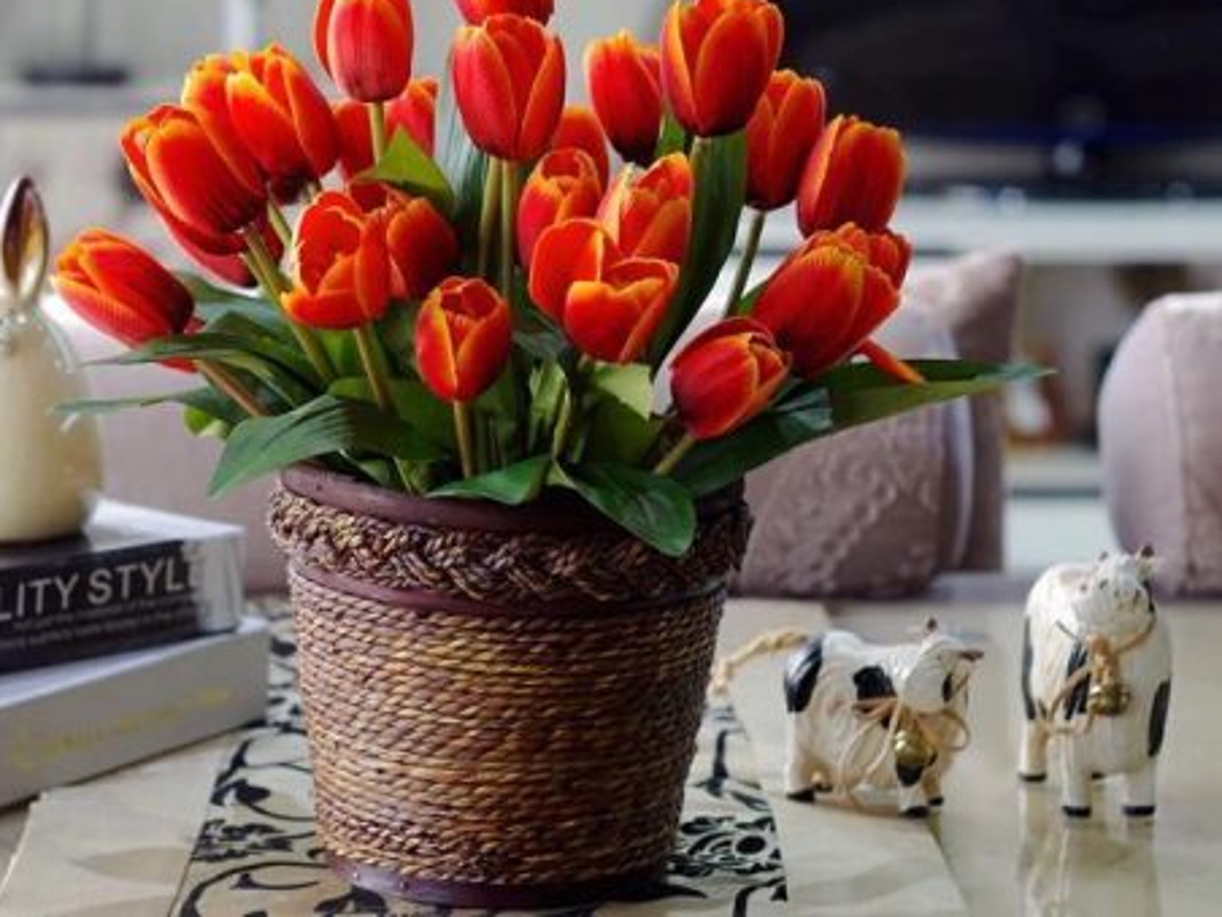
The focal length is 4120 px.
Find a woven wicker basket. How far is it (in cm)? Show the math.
Location: (498, 685)
Opposite edges: (271, 528), (677, 810)
Size in the image = √((677 − 271)² + (810 − 528)²) = 494 px
Real size ≈ 17.6 cm
Distance = focal length × real size ÷ size in the image = 4120 × 17.6 ÷ 494 = 146.8 cm
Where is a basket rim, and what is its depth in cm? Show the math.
Location: (471, 512)
Opposite edges: (282, 485), (731, 507)
Size in the image = √((731 − 282)² + (507 − 485)²) = 450 px
Real size ≈ 15.7 cm
Distance = focal length × real size ÷ size in the image = 4120 × 15.7 ÷ 450 = 143.7 cm
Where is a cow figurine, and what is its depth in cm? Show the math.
Location: (1096, 680)
Opposite edges: (1090, 812), (1098, 558)
Size in the image = √((1098 − 1090)² + (812 − 558)²) = 254 px
Real size ≈ 10.0 cm
Distance = focal length × real size ÷ size in the image = 4120 × 10.0 ÷ 254 = 162.2 cm
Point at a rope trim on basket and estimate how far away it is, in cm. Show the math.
Location: (498, 555)
Opposite edges: (271, 534), (731, 566)
Size in the image = √((731 − 271)² + (566 − 534)²) = 461 px
Real size ≈ 16.1 cm
Distance = focal length × real size ÷ size in the image = 4120 × 16.1 ÷ 461 = 143.9 cm
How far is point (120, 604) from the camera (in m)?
1.697
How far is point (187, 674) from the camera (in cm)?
171.3
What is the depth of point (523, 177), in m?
1.449
